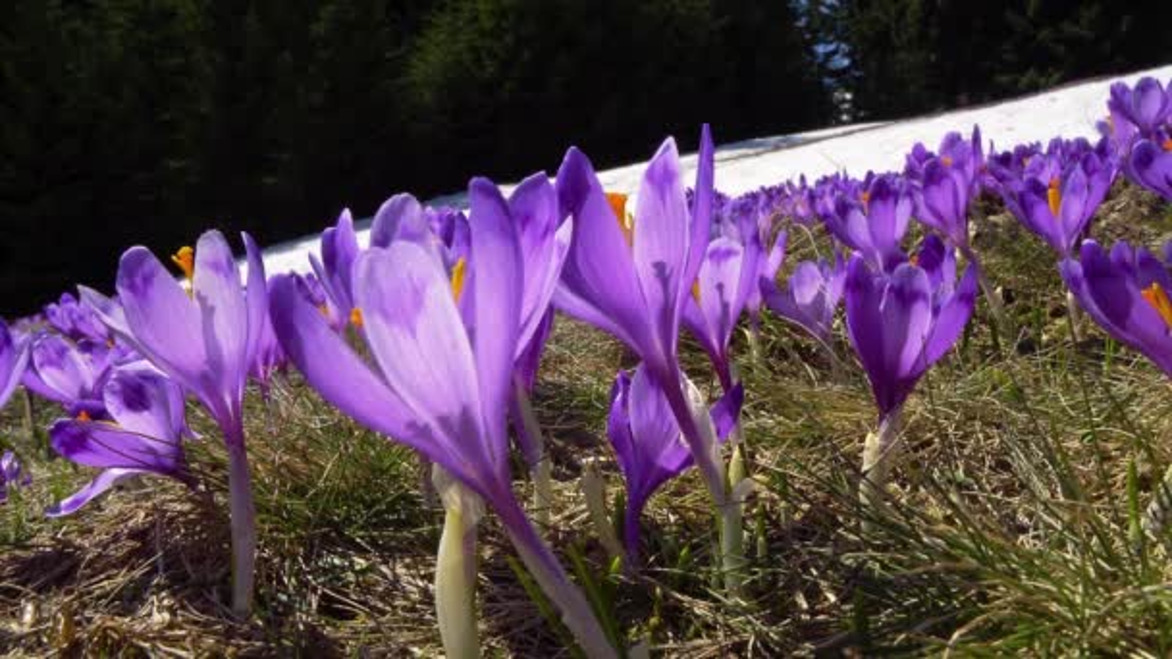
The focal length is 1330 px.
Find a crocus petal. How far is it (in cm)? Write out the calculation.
Pixel: (496, 303)
Edges: (492, 184), (504, 476)
Apparent size = √((504 - 492)² + (476 - 184)²) = 292 px
Real size ≈ 5.4 cm
Distance from the camera = focal length · real size / apparent size = 1330 · 5.4 / 292 = 24.6 cm
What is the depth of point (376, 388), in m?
0.248
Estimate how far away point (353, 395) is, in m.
0.247
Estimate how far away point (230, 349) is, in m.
0.314
